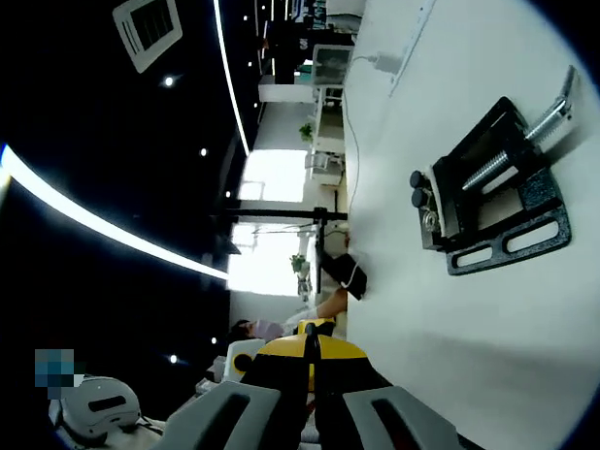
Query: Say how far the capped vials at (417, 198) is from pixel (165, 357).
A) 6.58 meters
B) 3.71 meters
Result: B
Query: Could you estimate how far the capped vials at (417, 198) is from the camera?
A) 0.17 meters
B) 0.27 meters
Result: A
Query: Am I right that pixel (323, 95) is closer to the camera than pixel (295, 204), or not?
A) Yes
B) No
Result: A
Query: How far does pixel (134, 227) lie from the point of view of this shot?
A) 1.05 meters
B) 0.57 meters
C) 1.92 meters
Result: C
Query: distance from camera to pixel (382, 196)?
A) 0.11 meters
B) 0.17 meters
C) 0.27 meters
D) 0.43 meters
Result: D
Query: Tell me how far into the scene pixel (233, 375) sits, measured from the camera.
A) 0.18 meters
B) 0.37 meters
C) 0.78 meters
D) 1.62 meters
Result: A
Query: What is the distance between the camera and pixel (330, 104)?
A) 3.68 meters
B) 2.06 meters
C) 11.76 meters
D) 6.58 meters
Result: A
